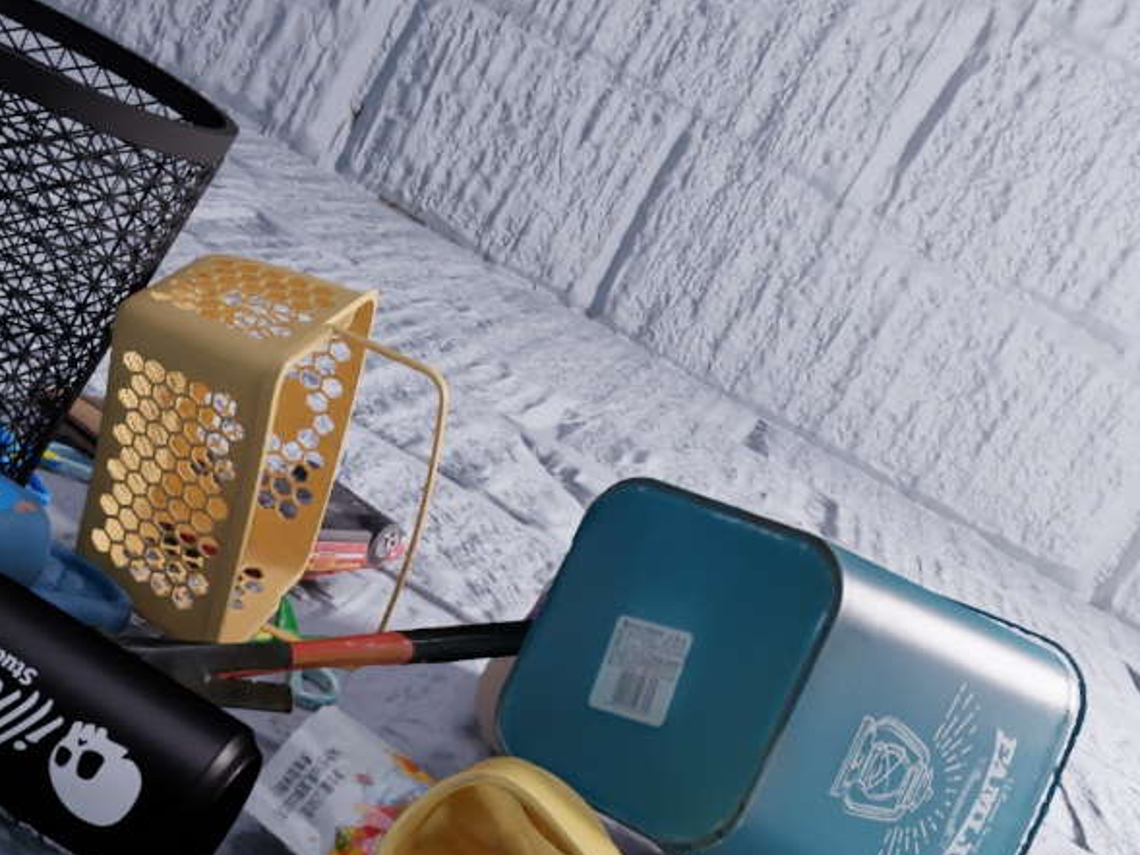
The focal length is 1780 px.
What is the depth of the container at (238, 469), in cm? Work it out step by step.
Opposite edges: (238, 255), (238, 642)
True size: about 19.8 cm
Size in the image = 642 - 255 = 387 px
Depth = focal length * true size / size in the image = 1780 * 19.8 / 387 = 91.1 cm
